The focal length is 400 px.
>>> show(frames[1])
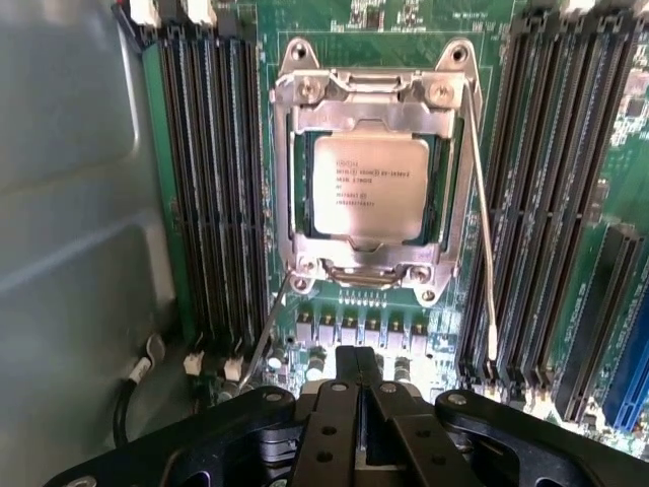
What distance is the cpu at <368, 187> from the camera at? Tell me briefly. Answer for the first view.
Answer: Somewhere near 15.3 cm.
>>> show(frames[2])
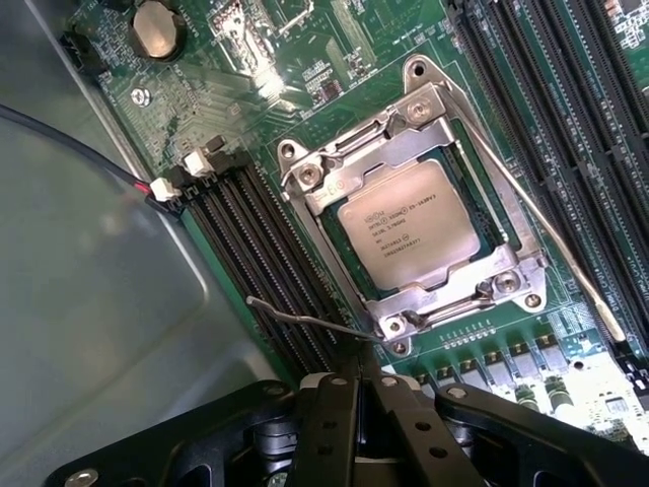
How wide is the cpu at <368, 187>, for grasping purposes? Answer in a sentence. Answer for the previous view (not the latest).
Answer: My estimate is 4.4 cm.
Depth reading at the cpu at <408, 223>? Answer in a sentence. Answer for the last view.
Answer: The depth is 14.8 cm.
